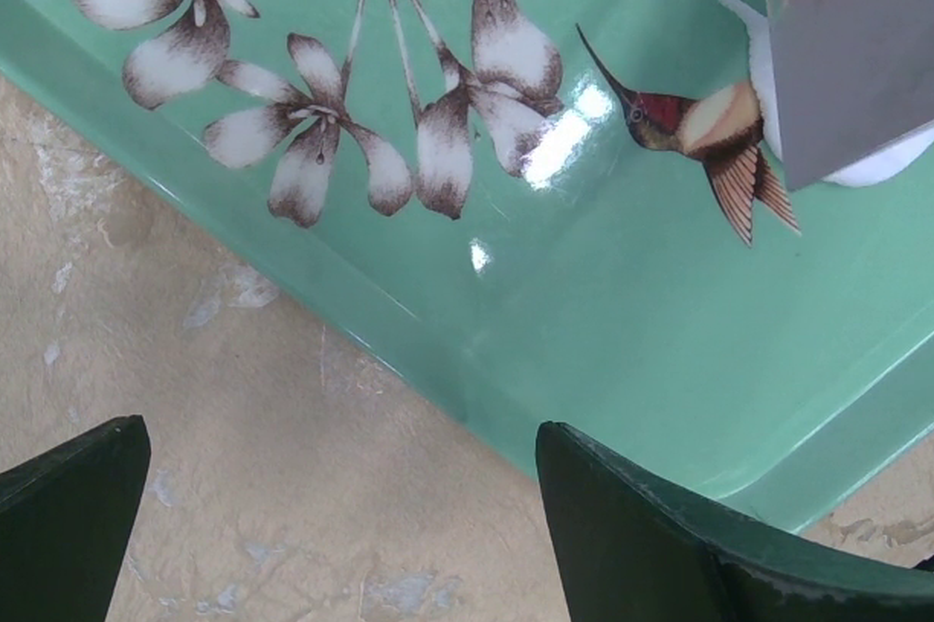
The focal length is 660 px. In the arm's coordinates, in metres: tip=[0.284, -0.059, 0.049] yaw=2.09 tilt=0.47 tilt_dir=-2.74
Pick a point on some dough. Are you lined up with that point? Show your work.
Dough: pixel (895, 168)
Going straight down, the gripper lands at: (337, 362)
Offset right in the picture ≈ 0.151 m
Offset up in the picture ≈ 0.054 m
Picture right, in the arm's axes = (cos(yaw), sin(yaw)) = (cos(2.09), sin(2.09)) = (-0.496, 0.868)
Picture up, in the arm's axes = (-sin(yaw), cos(yaw)) = (-0.868, -0.496)
Move = offset right · picture right + offset up · picture up = 0.151 · (-0.496, 0.868) + 0.054 · (-0.868, -0.496) = (-0.122, 0.104) m
Target = tip + move = (0.284, -0.059) + (-0.122, 0.104) = (0.162, 0.045) m
Length of the move = √((-0.122)² + 0.104²) = 0.160 m
Lined up (within 0.02 m)? 0.160 ≥ 0.02, so no
